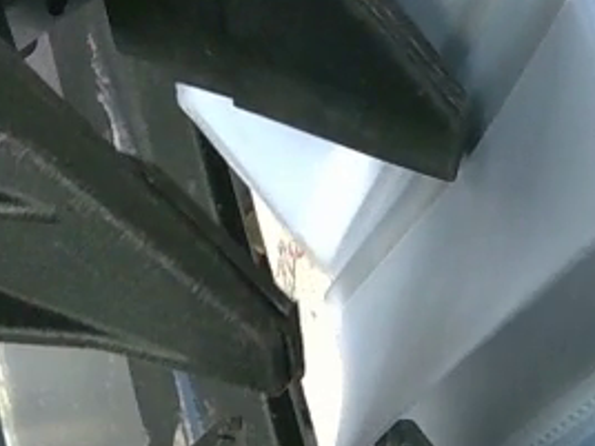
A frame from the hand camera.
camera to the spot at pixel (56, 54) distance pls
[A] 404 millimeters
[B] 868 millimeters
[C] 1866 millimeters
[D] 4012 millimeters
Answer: [A] 404 millimeters
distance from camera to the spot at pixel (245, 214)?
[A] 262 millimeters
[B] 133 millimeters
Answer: [A] 262 millimeters
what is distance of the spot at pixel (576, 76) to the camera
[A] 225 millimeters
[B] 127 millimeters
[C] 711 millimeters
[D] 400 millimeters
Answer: [B] 127 millimeters
